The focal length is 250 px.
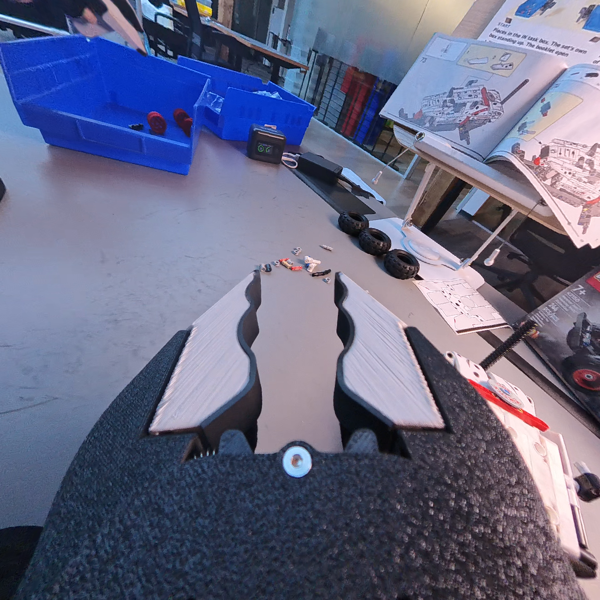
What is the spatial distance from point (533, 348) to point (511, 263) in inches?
115.11

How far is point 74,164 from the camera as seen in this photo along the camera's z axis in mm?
348

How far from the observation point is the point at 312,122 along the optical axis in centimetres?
479.4

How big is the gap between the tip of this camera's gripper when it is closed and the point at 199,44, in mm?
3776

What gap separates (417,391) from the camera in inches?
2.78

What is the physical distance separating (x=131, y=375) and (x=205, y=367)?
15.0 centimetres

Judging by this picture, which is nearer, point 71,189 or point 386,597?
point 386,597

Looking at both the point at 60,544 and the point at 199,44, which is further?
the point at 199,44

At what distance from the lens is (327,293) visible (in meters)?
0.320

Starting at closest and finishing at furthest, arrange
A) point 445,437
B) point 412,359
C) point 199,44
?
point 445,437, point 412,359, point 199,44

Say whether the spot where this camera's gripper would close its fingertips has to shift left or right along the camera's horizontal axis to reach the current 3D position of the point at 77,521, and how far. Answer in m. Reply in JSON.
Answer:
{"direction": "left", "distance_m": 0.041}

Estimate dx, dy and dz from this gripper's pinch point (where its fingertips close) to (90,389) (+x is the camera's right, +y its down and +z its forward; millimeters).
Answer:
(-145, 76, 21)

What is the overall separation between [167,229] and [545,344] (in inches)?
21.02

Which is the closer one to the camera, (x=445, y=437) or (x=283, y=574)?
(x=283, y=574)

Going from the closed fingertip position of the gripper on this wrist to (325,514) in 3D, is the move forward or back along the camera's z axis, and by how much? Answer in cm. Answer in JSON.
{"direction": "back", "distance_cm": 10.8}

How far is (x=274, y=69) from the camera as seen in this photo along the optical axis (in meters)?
2.812

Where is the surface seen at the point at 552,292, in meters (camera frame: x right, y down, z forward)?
(2.291, -0.072, 2.286)

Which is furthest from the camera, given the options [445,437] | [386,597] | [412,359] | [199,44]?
[199,44]

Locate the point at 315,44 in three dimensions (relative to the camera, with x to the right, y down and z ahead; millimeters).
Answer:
(274, -4614, 4547)

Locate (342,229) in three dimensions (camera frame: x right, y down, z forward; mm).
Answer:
(77, -126, 450)

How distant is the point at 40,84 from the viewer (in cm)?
34.5

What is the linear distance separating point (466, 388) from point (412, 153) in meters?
5.525

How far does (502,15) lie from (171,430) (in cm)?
59.0

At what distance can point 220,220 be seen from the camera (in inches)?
14.26

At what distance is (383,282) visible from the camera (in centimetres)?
37.6

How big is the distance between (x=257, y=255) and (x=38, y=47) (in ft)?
1.349

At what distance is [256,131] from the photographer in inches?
20.56
